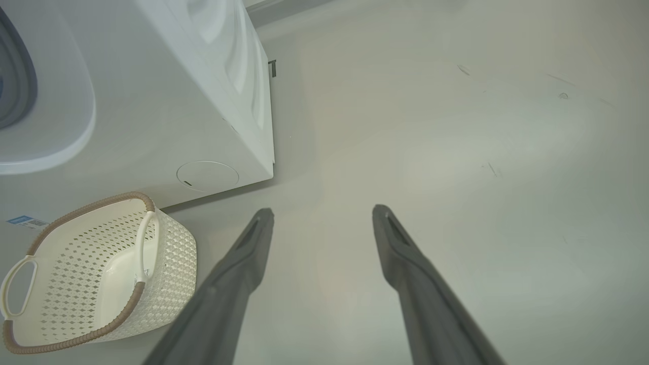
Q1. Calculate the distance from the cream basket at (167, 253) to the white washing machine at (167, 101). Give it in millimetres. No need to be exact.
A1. 238 millimetres.

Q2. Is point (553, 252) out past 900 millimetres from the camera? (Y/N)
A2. N.

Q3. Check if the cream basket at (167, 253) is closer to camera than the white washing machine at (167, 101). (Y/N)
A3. N.

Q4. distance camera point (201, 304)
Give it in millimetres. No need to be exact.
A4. 62 millimetres.

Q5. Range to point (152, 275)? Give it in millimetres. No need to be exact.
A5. 357 millimetres.

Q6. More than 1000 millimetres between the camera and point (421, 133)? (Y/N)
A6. N.

